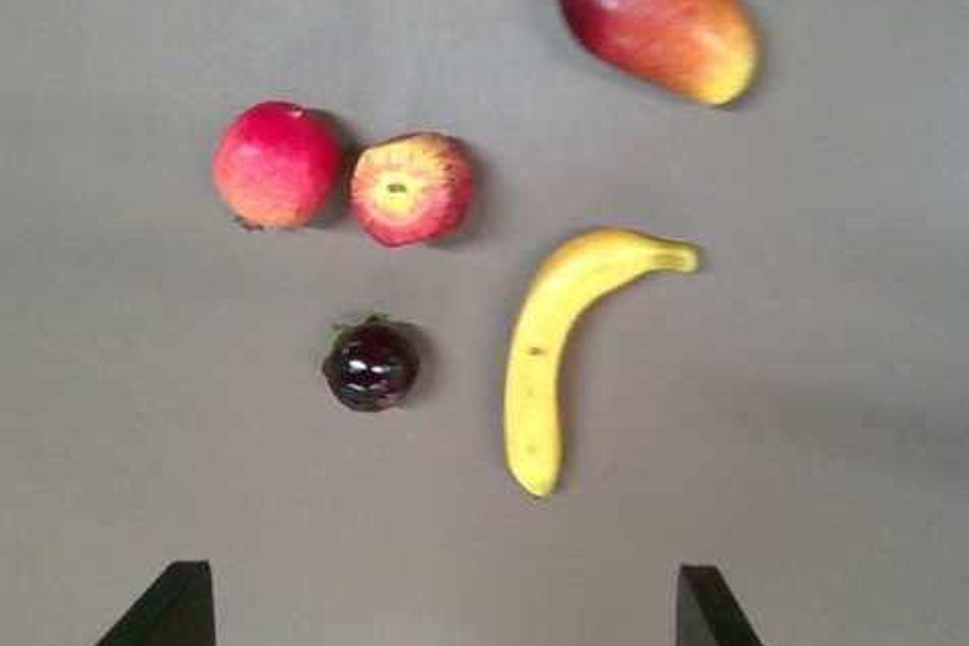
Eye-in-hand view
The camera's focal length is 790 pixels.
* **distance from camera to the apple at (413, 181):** 18.0 inches
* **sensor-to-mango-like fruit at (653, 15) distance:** 16.2 inches
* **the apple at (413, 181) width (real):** 2.9 inches
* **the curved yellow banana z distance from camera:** 18.6 inches
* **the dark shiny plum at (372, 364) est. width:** 2.3 inches
